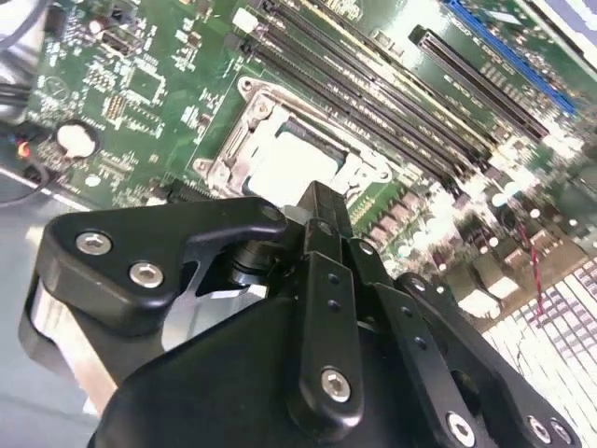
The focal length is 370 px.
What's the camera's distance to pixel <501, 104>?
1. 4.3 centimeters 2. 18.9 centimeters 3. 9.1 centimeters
2.
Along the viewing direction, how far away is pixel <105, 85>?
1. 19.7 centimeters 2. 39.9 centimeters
1.
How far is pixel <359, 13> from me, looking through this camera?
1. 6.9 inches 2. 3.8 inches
1.
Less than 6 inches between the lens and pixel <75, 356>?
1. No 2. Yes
2.
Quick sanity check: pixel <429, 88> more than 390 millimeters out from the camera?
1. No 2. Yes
1.
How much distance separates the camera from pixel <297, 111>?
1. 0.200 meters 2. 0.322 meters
1.
